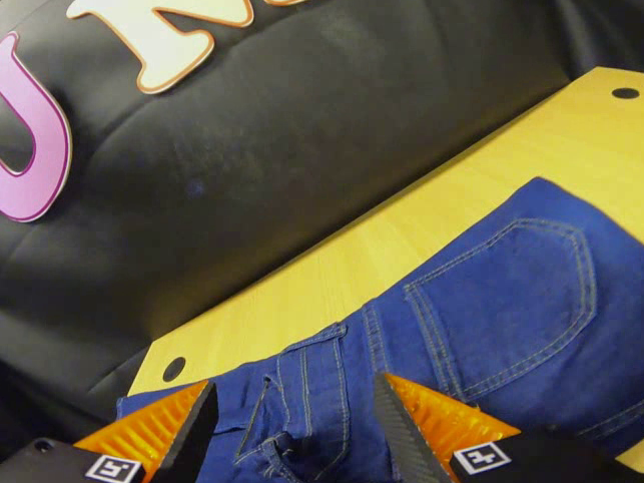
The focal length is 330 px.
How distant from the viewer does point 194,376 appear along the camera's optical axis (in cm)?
44.5

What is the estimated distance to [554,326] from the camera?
139 millimetres

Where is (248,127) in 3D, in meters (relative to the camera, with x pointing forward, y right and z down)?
(0.395, -0.095, -0.173)

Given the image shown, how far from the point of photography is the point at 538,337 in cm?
14.3

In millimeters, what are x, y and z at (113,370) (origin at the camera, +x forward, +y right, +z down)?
(584, -488, 351)

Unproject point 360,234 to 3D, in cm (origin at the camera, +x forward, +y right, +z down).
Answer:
(48.7, 5.9, -1.1)

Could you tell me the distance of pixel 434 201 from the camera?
0.433m

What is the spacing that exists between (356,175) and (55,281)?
58.0 cm

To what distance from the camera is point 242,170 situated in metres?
0.424

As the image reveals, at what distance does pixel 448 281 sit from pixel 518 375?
0.104 m

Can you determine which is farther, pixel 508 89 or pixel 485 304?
pixel 508 89

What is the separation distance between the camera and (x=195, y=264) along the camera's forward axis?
493mm

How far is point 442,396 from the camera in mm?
115

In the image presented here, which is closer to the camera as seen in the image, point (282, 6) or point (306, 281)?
point (282, 6)

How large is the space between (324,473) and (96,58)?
1.889 ft

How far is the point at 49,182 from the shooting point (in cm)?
35.2

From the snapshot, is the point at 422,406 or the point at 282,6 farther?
the point at 282,6

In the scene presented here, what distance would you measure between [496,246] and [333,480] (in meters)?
0.217

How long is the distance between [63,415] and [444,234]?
111.2cm

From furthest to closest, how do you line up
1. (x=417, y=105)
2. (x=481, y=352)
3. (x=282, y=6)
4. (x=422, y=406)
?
1. (x=417, y=105)
2. (x=282, y=6)
3. (x=481, y=352)
4. (x=422, y=406)

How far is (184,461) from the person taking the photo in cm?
7.5

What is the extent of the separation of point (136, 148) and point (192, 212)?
0.138 meters

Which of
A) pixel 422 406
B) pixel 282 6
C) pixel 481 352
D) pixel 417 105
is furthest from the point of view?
pixel 417 105
